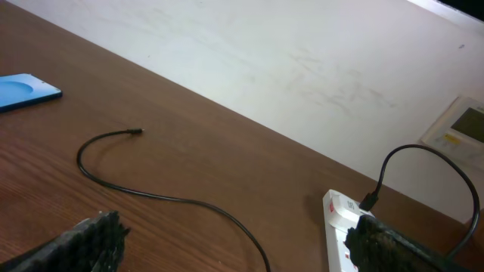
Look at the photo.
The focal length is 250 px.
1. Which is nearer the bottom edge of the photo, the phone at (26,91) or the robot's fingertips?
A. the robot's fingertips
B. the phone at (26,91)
A. the robot's fingertips
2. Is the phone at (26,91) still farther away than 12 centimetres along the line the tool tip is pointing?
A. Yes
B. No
A. Yes
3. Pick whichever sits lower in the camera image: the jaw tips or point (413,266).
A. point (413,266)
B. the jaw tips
A. point (413,266)
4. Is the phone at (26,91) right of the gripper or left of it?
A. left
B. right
A. left
